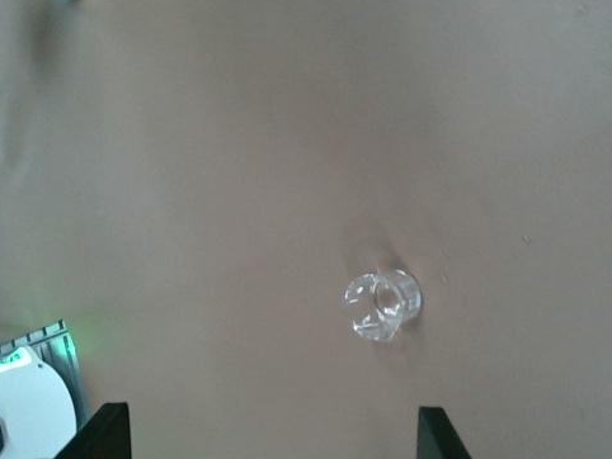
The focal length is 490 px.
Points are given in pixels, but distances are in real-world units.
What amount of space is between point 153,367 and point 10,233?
1.036 feet

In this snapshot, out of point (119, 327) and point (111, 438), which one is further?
point (119, 327)

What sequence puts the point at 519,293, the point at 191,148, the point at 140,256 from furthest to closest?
1. the point at 140,256
2. the point at 191,148
3. the point at 519,293

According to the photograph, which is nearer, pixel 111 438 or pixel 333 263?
pixel 111 438

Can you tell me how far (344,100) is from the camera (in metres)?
0.437

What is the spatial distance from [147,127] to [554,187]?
1.383 feet

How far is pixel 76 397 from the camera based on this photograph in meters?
0.634

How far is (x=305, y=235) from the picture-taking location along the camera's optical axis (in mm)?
460

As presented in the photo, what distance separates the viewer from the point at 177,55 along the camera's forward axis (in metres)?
0.534

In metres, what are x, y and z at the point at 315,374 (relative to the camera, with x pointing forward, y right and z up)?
(0.458, 0.009, -0.136)

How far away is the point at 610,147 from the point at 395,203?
0.527 feet

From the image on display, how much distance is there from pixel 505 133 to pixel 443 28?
0.100m

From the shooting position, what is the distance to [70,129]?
0.625 m

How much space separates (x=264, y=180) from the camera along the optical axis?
48.2 centimetres

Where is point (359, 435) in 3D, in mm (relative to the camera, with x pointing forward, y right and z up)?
(437, 49, -186)

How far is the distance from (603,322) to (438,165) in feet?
0.546

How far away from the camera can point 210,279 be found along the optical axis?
20.43 inches

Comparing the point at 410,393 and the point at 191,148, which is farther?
the point at 191,148

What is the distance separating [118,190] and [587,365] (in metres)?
0.507

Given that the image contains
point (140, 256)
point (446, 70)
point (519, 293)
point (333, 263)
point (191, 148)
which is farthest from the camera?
point (140, 256)

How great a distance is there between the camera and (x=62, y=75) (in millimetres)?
631

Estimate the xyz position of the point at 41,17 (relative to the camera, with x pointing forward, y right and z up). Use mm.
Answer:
(650, -349, 280)

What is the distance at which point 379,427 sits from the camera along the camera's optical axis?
16.84 inches
